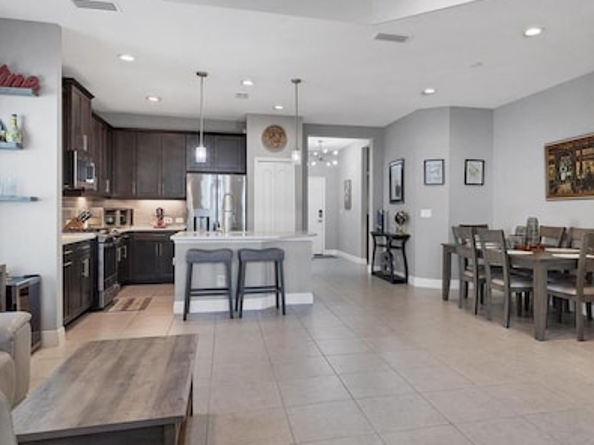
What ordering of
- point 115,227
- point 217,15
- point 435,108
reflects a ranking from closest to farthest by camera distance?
1. point 217,15
2. point 435,108
3. point 115,227

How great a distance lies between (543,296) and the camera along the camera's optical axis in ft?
13.3

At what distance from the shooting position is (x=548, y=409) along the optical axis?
2.65 m

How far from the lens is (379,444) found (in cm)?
238

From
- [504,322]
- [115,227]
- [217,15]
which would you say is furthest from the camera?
[115,227]

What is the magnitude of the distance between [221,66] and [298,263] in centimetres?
242

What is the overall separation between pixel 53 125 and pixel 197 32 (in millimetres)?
1418

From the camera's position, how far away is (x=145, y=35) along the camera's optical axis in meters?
4.38

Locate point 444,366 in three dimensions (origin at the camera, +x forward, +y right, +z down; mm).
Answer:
(3479, 1116, 1082)

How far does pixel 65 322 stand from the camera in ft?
16.3

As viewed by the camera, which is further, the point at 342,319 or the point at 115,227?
the point at 115,227

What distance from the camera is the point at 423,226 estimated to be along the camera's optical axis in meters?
7.19

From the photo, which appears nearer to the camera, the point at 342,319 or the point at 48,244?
the point at 48,244

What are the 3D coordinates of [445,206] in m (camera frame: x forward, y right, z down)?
(6.80, 2.21, -0.23)

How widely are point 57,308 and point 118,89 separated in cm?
316

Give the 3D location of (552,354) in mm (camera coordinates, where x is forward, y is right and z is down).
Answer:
(3664, 2098, 1084)

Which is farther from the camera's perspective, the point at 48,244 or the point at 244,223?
the point at 244,223

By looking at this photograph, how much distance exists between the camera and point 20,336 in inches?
116

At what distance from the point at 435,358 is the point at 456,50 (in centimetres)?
283

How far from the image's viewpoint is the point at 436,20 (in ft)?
11.9

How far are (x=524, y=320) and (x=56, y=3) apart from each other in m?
5.03

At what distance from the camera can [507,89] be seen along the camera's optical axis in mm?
5700

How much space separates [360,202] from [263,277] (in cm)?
486
